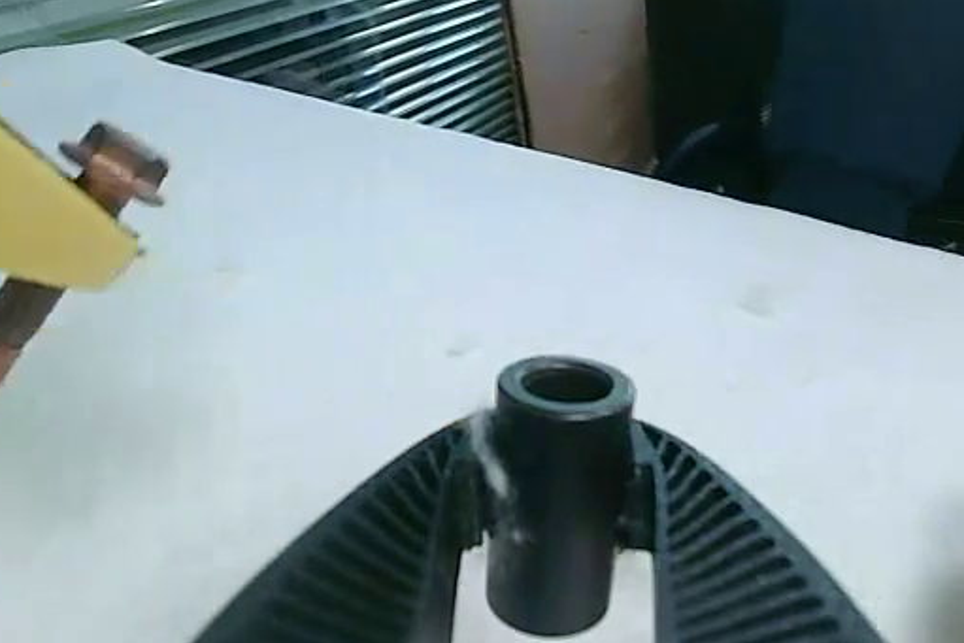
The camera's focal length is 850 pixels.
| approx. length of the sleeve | 4.2 cm |
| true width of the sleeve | 2.0 cm |
